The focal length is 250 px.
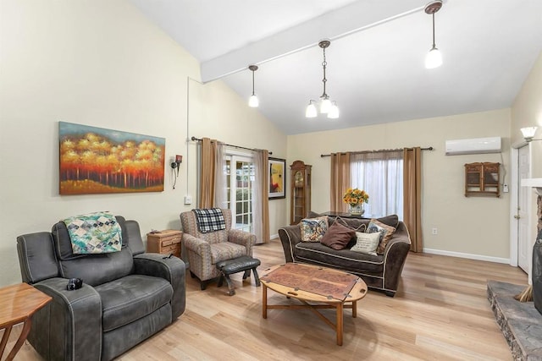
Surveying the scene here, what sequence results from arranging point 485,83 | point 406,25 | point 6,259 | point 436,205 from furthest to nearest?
1. point 436,205
2. point 485,83
3. point 406,25
4. point 6,259

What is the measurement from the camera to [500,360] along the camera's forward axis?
1.90 metres

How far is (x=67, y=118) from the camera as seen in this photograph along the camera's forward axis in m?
2.67

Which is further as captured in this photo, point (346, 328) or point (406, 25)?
point (406, 25)

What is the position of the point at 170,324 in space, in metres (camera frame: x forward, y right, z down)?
(2.39, -0.96, 1.37)

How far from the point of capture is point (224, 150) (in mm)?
4484

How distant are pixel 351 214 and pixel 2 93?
467 cm

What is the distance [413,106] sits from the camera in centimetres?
445

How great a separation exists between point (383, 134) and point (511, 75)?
2.03m

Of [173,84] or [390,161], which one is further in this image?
[390,161]

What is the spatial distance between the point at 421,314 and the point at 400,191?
9.27ft

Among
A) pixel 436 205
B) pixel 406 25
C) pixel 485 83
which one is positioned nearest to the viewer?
pixel 406 25

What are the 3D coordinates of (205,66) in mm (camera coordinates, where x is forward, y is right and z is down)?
(4055, -1063, -1852)

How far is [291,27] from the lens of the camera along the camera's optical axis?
3127mm

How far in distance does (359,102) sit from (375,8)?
6.82 ft

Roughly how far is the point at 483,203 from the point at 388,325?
3.35 metres

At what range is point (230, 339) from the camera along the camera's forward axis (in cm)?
217

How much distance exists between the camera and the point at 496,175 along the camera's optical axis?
13.7ft

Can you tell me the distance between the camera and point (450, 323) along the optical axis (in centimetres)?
240

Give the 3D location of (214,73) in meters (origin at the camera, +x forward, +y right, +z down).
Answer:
(3.95, -0.89, -1.68)

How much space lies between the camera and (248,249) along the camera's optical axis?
3.56 metres

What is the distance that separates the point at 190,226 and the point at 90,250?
4.40 feet

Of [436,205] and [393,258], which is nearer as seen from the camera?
[393,258]
